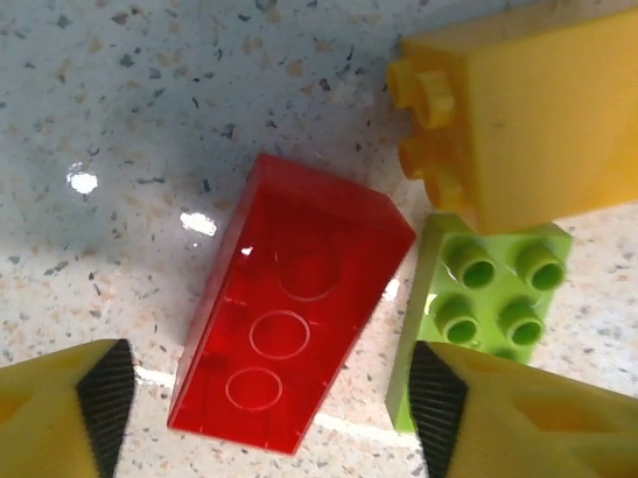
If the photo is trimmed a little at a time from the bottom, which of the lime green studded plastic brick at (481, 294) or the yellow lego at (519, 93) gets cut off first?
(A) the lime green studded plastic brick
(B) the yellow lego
(A)
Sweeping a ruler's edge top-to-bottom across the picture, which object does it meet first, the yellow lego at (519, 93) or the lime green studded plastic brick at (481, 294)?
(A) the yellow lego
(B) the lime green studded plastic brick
(A)
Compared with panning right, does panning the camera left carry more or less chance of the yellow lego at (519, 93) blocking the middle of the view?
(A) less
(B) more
(A)
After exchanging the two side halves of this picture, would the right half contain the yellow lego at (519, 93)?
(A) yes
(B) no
(B)
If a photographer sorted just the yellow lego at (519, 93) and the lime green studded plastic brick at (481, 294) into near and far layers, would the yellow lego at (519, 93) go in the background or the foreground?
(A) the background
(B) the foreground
(B)
